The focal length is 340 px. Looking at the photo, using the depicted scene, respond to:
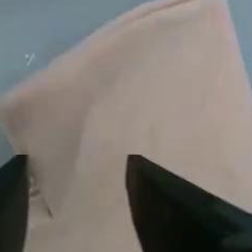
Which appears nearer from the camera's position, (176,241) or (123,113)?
(176,241)

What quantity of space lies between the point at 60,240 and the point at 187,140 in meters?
0.071

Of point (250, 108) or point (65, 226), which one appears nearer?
point (65, 226)

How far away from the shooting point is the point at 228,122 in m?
0.168

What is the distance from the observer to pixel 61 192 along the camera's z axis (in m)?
0.141

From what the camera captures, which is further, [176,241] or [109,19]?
[109,19]

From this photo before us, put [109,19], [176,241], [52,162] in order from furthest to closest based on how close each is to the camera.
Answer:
[109,19] → [52,162] → [176,241]

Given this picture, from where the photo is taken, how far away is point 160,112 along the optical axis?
0.157m

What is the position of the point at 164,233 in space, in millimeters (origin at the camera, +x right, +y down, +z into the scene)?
(8, 25, 84)

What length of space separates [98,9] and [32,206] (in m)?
0.095

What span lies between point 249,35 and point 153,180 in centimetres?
12.5

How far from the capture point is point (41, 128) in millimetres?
133

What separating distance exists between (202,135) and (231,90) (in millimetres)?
25

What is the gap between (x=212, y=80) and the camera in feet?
0.541

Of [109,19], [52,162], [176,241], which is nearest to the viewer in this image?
[176,241]

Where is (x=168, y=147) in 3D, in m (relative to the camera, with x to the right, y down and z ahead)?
(0.018, 0.009, 0.159)

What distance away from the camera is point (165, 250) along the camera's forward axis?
8.4 centimetres

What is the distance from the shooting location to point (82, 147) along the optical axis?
0.471 feet

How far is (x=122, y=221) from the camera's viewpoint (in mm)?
156

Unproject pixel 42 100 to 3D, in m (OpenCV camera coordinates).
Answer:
(-0.032, -0.010, 0.130)

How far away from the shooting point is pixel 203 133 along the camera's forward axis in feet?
0.538

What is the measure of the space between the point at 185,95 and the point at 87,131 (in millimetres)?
48

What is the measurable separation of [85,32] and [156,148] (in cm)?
6.3
